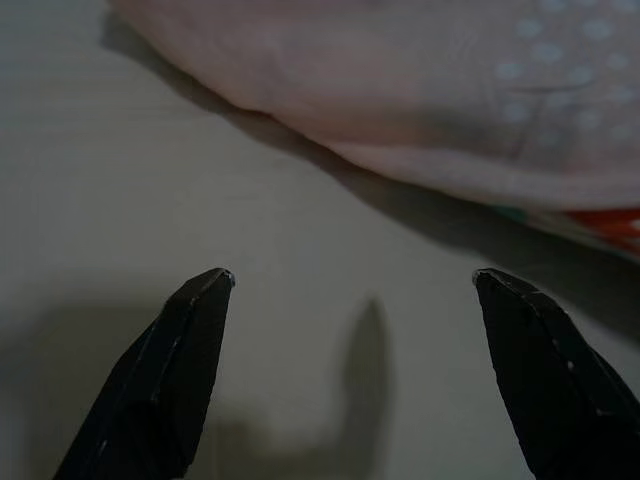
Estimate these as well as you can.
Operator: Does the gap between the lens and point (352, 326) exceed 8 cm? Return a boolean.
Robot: true
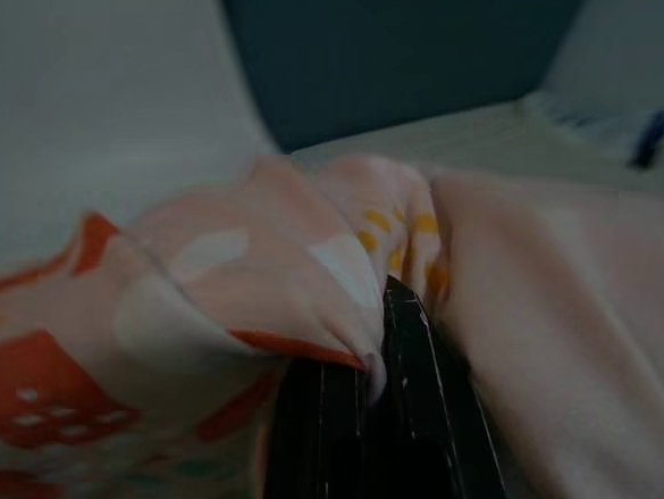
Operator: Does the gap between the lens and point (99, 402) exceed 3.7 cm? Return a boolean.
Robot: true
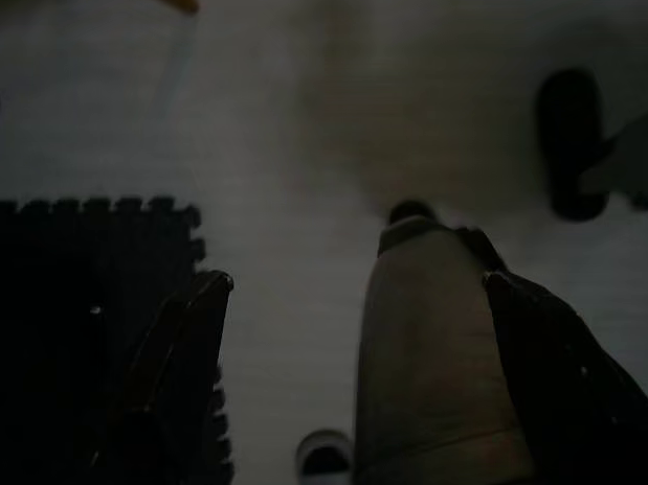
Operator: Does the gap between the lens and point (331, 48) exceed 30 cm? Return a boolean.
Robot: true
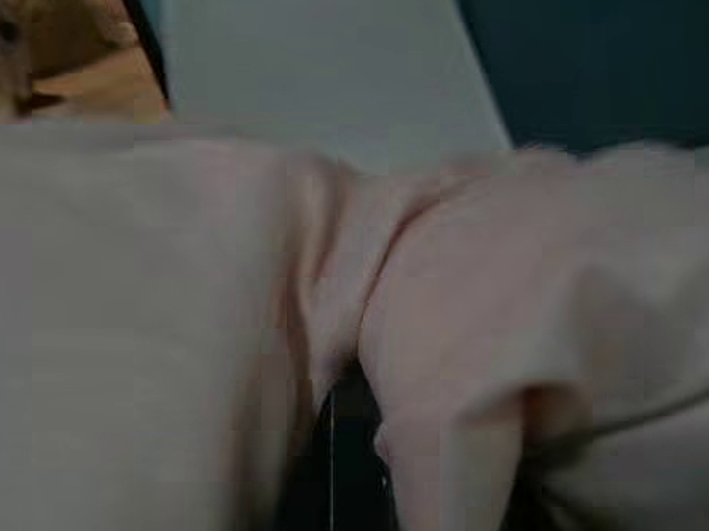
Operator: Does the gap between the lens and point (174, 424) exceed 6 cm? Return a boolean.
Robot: true
